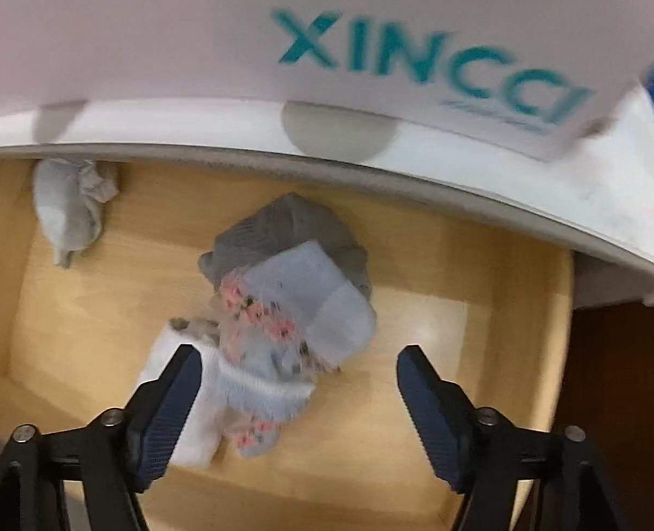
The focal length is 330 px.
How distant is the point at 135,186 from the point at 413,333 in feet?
0.808

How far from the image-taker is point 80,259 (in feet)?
0.742

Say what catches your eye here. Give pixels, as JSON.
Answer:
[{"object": "small folded white cloth", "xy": [206, 425]}, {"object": "grey knitted sock", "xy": [295, 226]}]

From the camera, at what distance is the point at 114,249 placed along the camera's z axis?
229 millimetres

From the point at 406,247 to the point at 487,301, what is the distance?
0.078 metres

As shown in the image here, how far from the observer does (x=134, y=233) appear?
23.1cm

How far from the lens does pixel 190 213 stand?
235mm

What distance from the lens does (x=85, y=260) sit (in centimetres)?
22.6

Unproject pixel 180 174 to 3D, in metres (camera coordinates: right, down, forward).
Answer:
(-0.115, -0.073, 0.238)

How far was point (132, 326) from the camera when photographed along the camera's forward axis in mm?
221

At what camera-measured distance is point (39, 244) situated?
0.218m

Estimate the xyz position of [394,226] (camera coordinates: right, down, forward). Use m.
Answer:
(0.049, -0.028, 0.235)

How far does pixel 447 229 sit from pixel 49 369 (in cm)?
35.9

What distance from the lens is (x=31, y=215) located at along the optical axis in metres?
0.200
